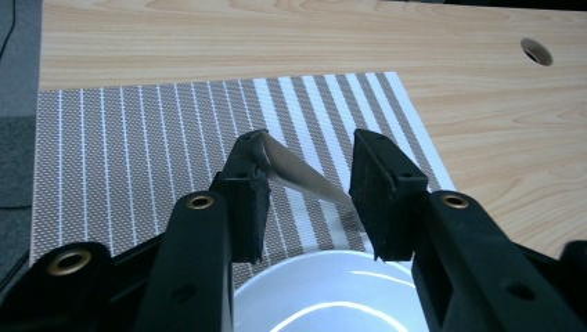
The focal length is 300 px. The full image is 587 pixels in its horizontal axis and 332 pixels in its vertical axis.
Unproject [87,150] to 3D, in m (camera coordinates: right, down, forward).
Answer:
(-0.138, -0.011, 0.200)

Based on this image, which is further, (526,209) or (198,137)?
(526,209)

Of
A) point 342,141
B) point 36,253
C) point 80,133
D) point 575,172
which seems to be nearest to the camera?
point 36,253

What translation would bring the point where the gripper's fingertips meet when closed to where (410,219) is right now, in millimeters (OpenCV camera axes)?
(28, 19, -25)

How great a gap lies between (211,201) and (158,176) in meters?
0.147

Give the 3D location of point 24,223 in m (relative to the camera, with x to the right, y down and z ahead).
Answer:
(-0.700, 0.148, 0.775)

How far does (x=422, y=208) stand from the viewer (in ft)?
0.262

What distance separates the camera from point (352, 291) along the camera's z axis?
0.199 meters

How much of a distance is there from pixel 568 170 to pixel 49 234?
451 millimetres

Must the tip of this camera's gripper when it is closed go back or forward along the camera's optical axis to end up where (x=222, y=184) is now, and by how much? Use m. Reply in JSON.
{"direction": "back", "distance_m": 0.026}

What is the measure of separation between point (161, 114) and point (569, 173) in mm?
398

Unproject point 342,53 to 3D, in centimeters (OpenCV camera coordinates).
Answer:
(4.9, -11.4, 30.1)

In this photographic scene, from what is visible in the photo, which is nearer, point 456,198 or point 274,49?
point 456,198

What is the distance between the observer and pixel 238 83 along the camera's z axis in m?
0.253

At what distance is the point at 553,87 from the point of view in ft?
1.219

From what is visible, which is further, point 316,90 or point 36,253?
point 316,90

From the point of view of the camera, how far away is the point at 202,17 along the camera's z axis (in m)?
0.276

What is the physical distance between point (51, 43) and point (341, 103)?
0.769 ft

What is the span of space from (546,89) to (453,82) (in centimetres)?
14.1

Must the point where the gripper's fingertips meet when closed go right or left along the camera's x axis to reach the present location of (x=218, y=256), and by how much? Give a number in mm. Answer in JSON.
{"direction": "left", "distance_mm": 20}

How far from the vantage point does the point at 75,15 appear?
0.798 ft

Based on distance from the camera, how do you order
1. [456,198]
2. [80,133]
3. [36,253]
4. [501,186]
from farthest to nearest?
[501,186], [80,133], [36,253], [456,198]

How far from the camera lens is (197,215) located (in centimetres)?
7.1

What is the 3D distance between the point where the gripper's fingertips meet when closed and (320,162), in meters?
0.133

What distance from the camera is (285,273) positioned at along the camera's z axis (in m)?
0.183

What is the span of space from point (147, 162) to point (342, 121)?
159 millimetres

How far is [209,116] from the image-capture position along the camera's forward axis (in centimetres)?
23.3
